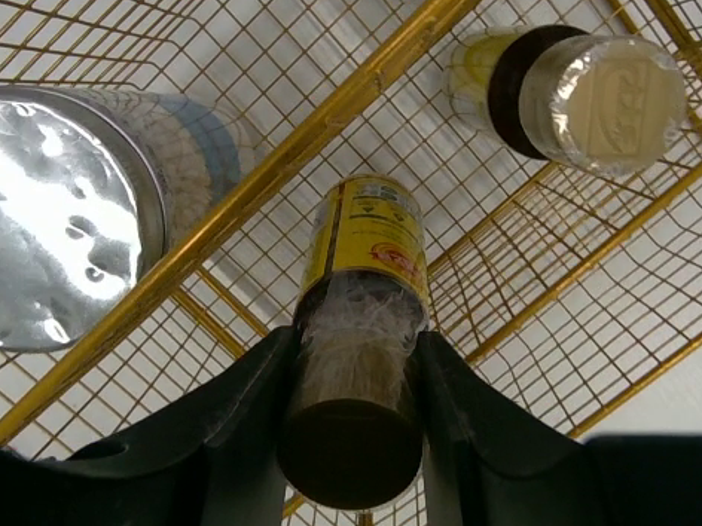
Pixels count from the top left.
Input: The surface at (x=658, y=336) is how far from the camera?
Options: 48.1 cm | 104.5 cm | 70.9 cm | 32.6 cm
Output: 32.6 cm
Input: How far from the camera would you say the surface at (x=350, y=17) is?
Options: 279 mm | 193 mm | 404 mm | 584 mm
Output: 279 mm
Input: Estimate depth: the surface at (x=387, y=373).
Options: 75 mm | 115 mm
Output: 115 mm
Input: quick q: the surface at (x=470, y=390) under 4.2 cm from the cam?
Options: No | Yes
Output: No
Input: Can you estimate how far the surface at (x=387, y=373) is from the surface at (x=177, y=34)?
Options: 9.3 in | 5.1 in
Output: 9.3 in
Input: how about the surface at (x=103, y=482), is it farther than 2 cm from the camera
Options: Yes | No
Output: Yes
